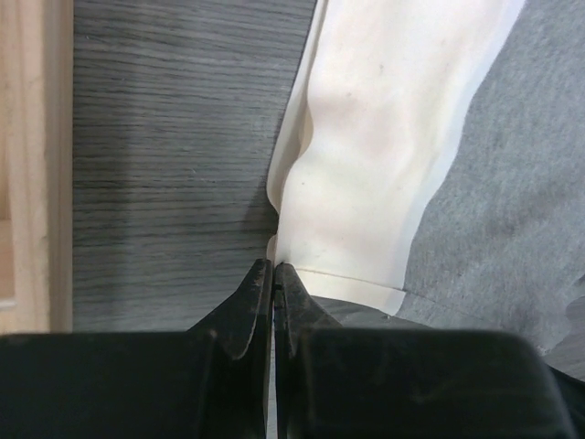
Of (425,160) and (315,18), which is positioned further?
(425,160)

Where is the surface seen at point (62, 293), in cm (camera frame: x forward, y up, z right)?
(10.6, -2.0, -6.4)

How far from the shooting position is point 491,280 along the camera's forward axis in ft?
0.712

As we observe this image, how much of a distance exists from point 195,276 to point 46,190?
3.19 inches

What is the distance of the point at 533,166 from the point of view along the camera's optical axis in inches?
7.69

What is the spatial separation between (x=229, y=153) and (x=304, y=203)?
0.036m

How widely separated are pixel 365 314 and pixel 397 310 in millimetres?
19

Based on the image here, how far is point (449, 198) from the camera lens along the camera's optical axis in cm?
18.4

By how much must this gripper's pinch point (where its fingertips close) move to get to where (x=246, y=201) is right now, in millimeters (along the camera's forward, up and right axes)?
(0, 25, -9)

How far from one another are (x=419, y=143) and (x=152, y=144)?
0.105 meters

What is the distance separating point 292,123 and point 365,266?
7.4 centimetres

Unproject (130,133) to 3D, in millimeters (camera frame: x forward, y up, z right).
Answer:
(125, 27, -52)

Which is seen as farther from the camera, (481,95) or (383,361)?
(481,95)

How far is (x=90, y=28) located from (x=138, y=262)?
3.03 inches

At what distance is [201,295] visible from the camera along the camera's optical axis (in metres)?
0.156

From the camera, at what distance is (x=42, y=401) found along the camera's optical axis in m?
0.030

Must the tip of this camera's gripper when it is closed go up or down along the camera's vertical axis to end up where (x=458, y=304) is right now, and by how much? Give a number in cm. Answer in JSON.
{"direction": "down", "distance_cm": 2.7}

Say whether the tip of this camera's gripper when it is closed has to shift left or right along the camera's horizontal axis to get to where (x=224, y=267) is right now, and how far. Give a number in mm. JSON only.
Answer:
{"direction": "left", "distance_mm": 19}

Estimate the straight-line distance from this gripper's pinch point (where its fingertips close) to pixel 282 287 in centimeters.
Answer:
3.7

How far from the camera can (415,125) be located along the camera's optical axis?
0.526 feet

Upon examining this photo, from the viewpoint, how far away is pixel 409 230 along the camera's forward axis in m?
0.182

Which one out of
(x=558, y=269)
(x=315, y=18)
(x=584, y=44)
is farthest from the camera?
(x=558, y=269)

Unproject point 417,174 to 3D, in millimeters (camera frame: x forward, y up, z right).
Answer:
(170, 19, 53)

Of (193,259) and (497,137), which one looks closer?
(193,259)

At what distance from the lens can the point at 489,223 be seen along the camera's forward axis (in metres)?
0.200

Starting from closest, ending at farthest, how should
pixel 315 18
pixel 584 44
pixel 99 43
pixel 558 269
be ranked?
pixel 99 43 < pixel 315 18 < pixel 584 44 < pixel 558 269

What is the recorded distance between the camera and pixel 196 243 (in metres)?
0.147
